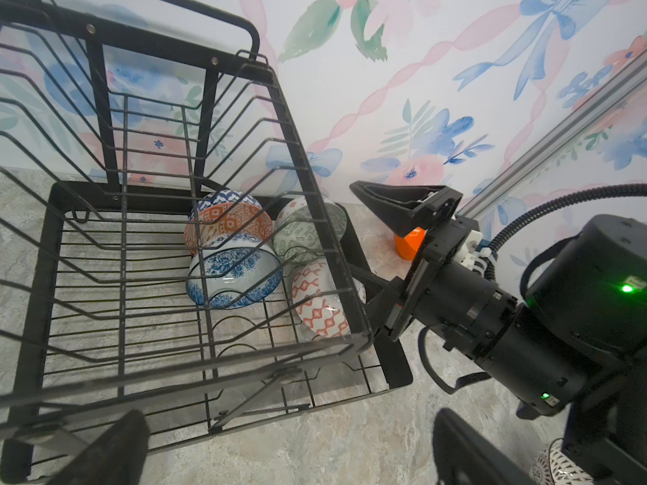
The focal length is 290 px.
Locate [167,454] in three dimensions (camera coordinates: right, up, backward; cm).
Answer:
(-16.3, -20.7, -27.9)

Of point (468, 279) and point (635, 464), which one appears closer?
point (635, 464)

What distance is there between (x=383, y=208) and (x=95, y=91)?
0.275m

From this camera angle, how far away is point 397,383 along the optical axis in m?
0.396

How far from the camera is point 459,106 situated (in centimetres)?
55.5

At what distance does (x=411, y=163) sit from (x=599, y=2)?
0.309 m

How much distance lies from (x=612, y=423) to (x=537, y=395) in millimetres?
34

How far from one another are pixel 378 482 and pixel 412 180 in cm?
52.9

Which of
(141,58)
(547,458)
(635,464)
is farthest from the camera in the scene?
(547,458)

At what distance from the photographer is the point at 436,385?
1.612ft

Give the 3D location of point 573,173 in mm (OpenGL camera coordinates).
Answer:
(505, 129, -671)

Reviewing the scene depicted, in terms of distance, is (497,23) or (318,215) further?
(497,23)

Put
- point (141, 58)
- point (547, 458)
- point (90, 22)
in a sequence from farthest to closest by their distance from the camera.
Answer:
1. point (547, 458)
2. point (141, 58)
3. point (90, 22)

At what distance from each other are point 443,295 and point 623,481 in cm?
12.9

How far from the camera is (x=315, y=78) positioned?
43.0 cm

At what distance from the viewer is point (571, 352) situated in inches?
8.11

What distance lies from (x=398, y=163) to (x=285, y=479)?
0.539m

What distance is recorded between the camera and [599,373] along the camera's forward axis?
0.194 m

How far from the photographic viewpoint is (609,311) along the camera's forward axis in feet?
0.576

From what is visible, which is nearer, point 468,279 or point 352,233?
point 468,279

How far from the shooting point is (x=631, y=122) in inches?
23.93

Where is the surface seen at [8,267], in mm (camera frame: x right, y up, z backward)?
(-360, -26, -295)

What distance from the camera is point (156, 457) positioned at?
27.4 centimetres
